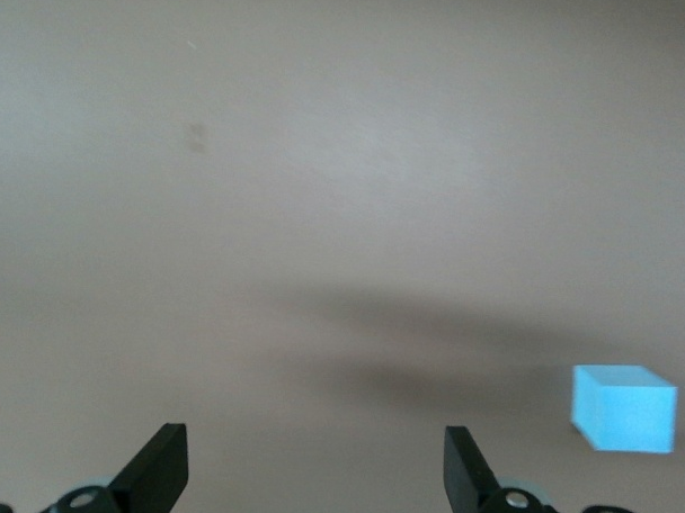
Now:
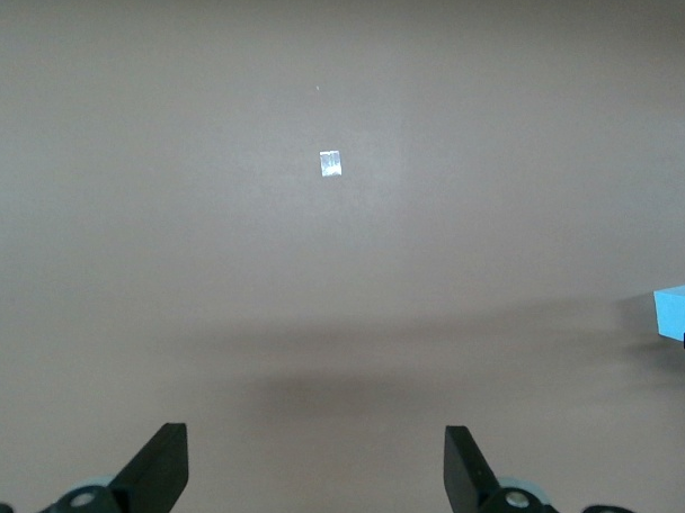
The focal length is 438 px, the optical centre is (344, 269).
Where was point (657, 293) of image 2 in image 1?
[577, 368]
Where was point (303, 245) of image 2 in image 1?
[152, 230]
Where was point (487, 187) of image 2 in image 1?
[374, 198]
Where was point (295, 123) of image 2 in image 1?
[158, 85]
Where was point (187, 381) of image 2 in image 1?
[21, 354]
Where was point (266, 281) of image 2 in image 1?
[109, 263]
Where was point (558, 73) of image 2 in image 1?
[489, 65]
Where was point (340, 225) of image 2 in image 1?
[195, 215]
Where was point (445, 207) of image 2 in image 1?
[319, 214]
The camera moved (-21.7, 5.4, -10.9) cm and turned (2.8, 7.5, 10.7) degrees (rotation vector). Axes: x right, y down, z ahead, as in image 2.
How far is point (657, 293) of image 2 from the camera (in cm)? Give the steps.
Same point in image 1: (577, 368)
Lens distortion: small
With the camera's turn undone = (577, 368) rotated by (-2.8, -7.5, -10.7) degrees = (525, 346)
Shift in x = 525 − 657 = -132 px
Pixels from centre = 525 − 344 = 181 px
Depth = (focal length × move right − pixels from centre × move ahead) ÷ shift = (438 × (-21.7) − 181 × (-10.9)) ÷ (-132) = (-9504.6 − (-1972.9)) ÷ (-132) = -7531.7 ÷ (-132) = 57.1 cm
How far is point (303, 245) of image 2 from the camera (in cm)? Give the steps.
Same point in image 1: (152, 230)
Lens distortion: small
With the camera's turn undone = (152, 230) rotated by (-2.8, -7.5, -10.7) degrees = (77, 294)
Shift in x = 77 − 303 = -226 px
Pixels from centre = 77 − 344 = -267 px
Depth = (focal length × move right − pixels from centre × move ahead) ÷ shift = (438 × (-21.7) − (-267) × (-10.9)) ÷ (-226) = (-9504.6 − 2910.3) ÷ (-226) = -12414.9 ÷ (-226) = 54.9 cm
